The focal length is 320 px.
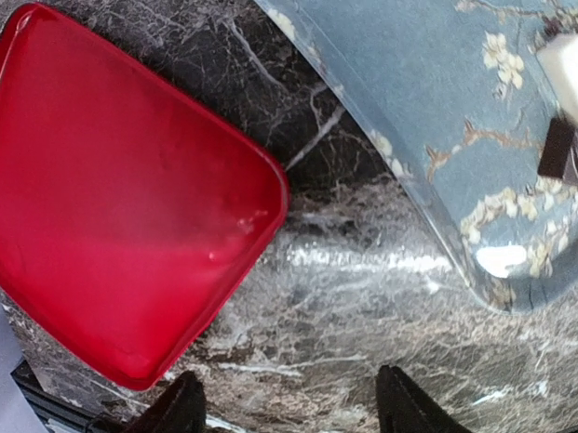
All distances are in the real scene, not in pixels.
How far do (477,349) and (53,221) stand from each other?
25.1 centimetres

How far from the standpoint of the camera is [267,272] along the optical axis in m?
0.144

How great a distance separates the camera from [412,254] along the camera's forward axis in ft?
0.441

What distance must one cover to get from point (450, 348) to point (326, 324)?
0.074 meters

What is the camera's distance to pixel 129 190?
0.439 feet

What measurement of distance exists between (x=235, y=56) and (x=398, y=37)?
63mm

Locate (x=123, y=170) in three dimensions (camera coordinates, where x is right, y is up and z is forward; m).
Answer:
(-0.075, 0.021, 0.131)

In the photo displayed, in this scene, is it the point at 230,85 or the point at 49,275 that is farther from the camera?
the point at 49,275

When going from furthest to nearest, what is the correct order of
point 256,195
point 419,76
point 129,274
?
point 129,274, point 256,195, point 419,76

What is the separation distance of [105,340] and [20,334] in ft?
0.400

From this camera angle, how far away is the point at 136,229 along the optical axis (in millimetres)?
140

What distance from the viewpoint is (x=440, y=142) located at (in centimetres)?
11.3

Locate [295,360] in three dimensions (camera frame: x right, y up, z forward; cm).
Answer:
(0.4, -7.8, 16.2)

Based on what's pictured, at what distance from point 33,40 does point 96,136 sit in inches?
2.83

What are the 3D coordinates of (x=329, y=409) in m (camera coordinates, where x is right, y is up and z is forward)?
(0.025, -0.121, 0.174)

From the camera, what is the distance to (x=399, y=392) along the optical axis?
7.8cm

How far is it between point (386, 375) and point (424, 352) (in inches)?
3.31

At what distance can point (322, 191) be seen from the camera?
0.129 metres

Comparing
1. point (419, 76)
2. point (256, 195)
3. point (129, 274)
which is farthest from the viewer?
point (129, 274)

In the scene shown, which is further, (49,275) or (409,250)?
(49,275)

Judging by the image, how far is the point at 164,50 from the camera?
115mm

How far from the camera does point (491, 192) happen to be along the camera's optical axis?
0.117 m
